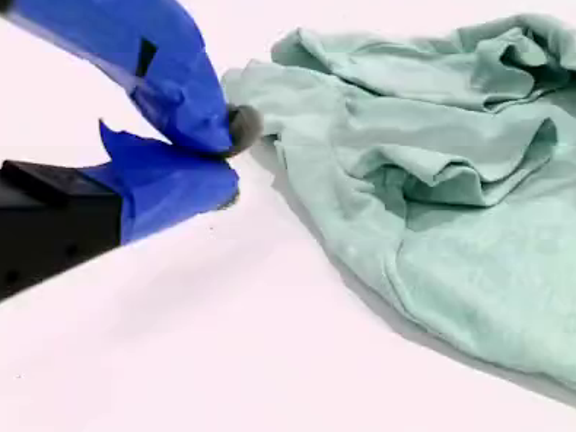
what's the real distance the rumpled shirt at pixel (497, 193) to point (496, 260)
Measure in centimetres.
=> 4.2 cm or so.
From where the camera is, is point (496, 260) the more distant one compared to the rumpled shirt at pixel (497, 193)? True or false?
=> False
Which object, point (204, 426) or point (357, 282), has more distance to the camera?
=> Point (357, 282).
the depth at point (245, 44)? Measure in centimetres.
=> Maybe 48.0 cm.
Which is further into the scene, point (225, 429) or point (254, 279)?
=> That would be point (254, 279).
How far away from the viewer does point (295, 232) sit? Measure in centimetres.
=> Looks like 24.5 cm.
